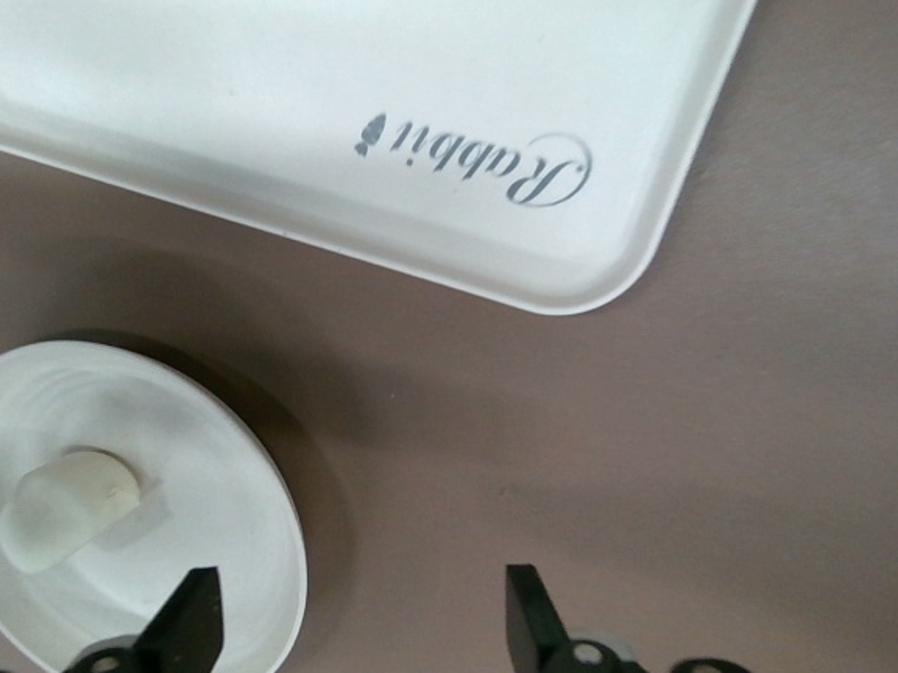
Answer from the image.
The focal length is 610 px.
Image up/down needed from the gripper's centerline for the tray at 490,145: Up
the plate at 50,399 relative to gripper: Left by 0.158 metres, up by 0.029 metres, forward by 0.132 metres
required lateral move for the tray at 490,145: Right
the tray at 490,145 ahead of fingertips along the gripper's axis: 0.073 metres
